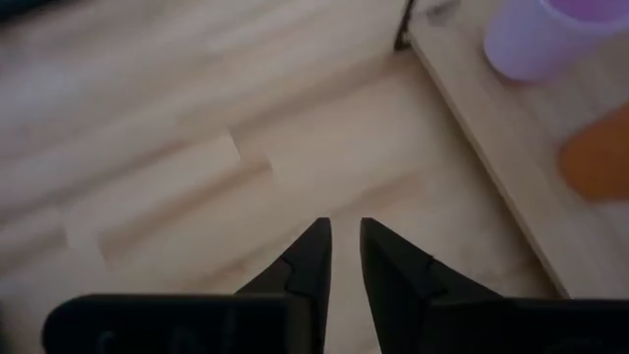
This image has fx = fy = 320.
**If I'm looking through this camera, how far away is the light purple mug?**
Approximately 25.6 cm.

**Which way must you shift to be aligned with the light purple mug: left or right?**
For the light purple mug, it's right.

